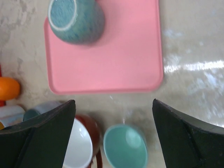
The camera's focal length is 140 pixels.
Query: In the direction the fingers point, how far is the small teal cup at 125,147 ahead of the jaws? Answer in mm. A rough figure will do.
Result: approx. 7mm
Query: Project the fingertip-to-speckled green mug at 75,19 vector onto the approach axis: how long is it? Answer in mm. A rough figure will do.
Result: approx. 166mm
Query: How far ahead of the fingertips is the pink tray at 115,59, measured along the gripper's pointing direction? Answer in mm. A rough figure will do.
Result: approx. 160mm
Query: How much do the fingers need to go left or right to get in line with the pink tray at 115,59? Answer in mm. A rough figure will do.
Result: 3mm to the right
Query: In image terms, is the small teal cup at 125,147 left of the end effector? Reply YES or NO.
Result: NO
